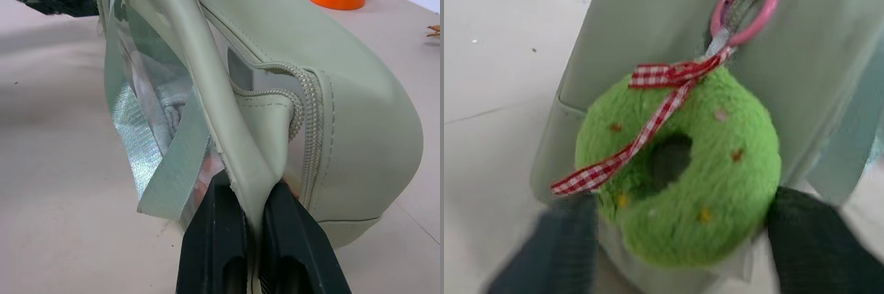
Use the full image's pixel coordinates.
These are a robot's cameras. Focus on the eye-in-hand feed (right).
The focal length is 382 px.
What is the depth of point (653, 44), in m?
0.128
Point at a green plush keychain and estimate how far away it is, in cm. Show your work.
Location: (679, 173)
Endpoints: (650, 65), (766, 210)
Size in pixels = sqrt((766 - 650)**2 + (210 - 65)**2) = 186 px
Actual size ~ 5.2 cm
Distance = focal length * actual size / size in pixels = 382 * 5.2 / 186 = 10.7 cm
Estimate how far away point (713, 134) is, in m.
0.099
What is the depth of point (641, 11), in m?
0.127
